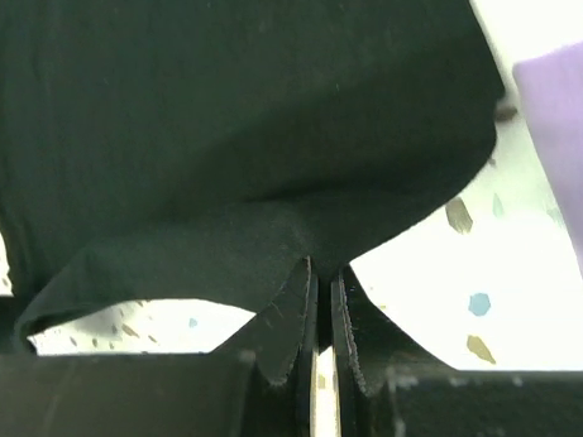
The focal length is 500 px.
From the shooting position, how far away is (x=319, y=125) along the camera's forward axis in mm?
267

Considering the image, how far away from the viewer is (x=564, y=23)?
17.6 centimetres

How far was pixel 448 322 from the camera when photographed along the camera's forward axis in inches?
10.06

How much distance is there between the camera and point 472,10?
196 millimetres

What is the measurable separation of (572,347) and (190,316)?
0.294 m

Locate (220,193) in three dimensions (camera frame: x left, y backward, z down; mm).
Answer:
(47, -340, -17)

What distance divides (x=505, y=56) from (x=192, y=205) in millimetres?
239

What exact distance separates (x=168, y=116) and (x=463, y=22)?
0.217 m

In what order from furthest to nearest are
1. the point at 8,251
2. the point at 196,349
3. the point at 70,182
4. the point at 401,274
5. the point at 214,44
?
the point at 8,251
the point at 70,182
the point at 196,349
the point at 214,44
the point at 401,274

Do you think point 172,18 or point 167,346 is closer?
point 172,18

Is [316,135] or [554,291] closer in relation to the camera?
[554,291]

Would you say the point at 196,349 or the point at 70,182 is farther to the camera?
the point at 70,182

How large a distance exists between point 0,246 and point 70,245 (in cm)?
21.6

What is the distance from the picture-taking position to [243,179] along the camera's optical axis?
0.320m

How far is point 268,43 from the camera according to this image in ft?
0.891

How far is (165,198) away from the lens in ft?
1.266

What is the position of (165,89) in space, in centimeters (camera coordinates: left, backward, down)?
(8.5, -34.3, -8.8)

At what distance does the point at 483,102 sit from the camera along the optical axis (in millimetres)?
205

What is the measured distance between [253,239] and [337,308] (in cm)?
17.5

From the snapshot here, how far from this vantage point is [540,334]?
0.733 feet

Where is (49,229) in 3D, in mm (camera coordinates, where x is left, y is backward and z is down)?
(256, -546, 11)

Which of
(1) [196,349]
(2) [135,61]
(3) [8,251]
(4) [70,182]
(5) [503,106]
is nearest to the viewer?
(5) [503,106]

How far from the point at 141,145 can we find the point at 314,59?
18.1 cm
